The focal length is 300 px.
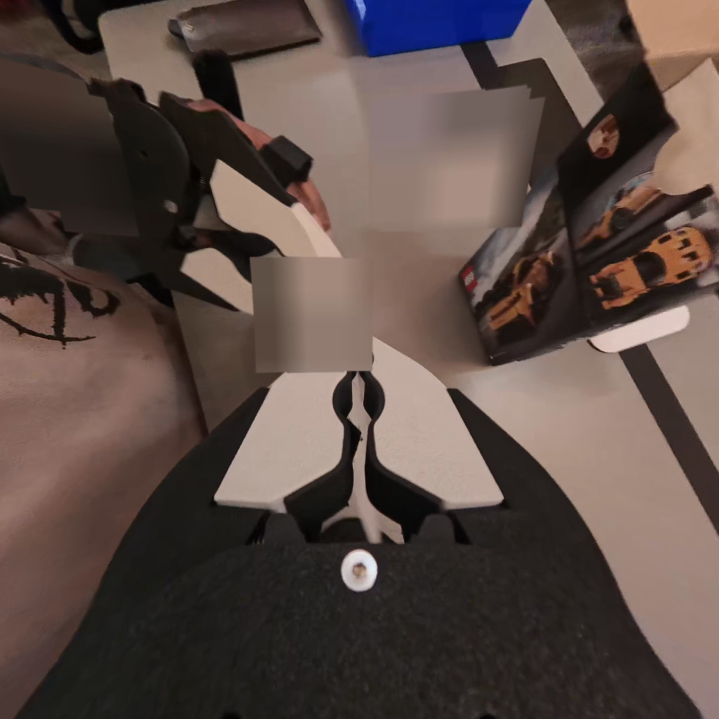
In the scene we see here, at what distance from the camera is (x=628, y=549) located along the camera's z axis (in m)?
0.381

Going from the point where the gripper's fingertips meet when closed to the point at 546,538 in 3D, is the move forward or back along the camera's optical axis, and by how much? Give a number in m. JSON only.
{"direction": "back", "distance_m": 0.087}

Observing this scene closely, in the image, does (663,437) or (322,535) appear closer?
(322,535)

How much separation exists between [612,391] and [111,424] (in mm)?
586

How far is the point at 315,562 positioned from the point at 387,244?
442mm

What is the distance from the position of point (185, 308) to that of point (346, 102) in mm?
411

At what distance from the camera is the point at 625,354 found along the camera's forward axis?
431 millimetres

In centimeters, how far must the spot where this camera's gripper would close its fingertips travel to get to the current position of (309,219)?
7.6

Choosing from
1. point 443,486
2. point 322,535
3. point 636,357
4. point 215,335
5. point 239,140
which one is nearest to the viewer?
point 443,486

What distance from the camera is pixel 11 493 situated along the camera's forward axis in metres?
0.185

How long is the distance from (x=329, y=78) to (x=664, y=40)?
0.465 m

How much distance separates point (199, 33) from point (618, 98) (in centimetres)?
59.6

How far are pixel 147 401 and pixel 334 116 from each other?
1.612 feet

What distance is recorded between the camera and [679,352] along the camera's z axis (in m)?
0.437

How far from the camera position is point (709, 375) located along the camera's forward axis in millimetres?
433

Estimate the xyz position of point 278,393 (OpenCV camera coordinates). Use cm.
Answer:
(-2.5, 1.0, 9.3)

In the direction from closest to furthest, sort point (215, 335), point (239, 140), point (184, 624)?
point (184, 624), point (239, 140), point (215, 335)

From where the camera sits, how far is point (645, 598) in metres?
0.371

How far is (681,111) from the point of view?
7.91 inches

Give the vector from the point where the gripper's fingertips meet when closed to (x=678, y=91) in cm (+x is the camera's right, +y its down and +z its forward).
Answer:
(21.2, -16.9, 5.6)

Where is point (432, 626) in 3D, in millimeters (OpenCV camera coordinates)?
(11, 39, 43)

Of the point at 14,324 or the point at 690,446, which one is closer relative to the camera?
the point at 14,324

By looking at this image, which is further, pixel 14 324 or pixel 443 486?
pixel 14 324

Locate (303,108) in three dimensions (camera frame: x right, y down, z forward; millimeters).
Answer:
(-89, -396, 476)

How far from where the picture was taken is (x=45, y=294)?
0.248 m

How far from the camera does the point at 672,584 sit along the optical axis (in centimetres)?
37.6

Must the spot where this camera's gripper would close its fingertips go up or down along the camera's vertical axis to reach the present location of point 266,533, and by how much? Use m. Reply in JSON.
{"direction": "down", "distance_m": 0.042}
